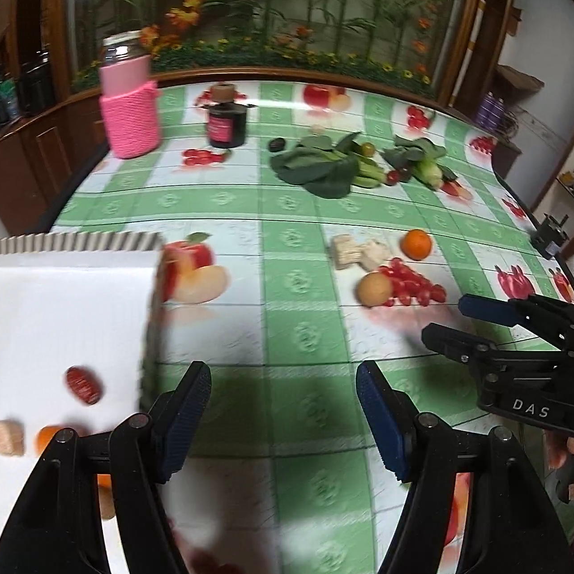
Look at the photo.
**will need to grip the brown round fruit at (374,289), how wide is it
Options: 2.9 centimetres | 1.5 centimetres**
2.9 centimetres

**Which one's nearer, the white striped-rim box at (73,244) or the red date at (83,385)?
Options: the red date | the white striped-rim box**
the red date

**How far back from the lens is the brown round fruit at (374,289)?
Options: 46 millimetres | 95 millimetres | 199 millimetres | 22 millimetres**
199 millimetres

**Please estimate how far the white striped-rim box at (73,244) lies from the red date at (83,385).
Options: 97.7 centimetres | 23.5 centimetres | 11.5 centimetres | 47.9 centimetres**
11.5 centimetres

